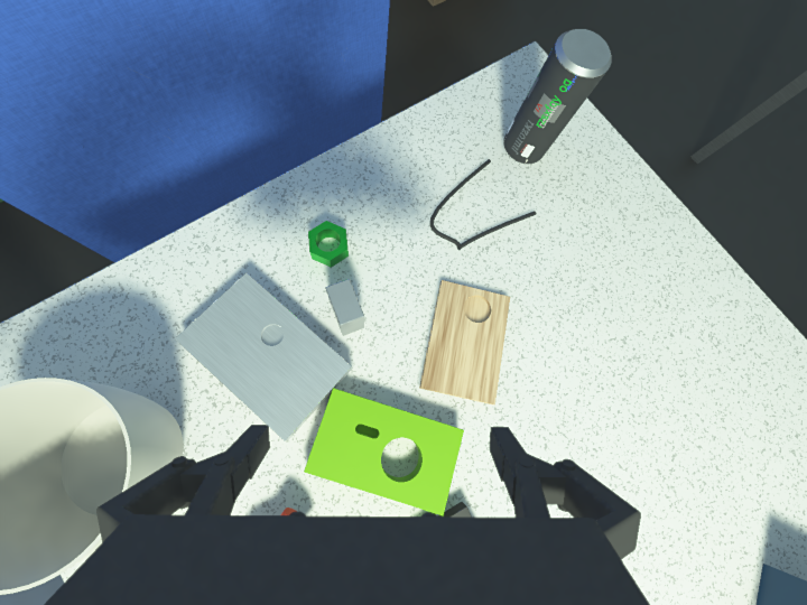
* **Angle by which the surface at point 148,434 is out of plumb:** 3 degrees
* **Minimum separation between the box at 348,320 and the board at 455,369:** 6.7 centimeters
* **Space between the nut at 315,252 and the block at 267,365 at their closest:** 5.6 centimeters
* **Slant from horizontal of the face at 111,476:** 0 degrees
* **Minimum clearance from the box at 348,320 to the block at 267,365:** 1.7 centimeters
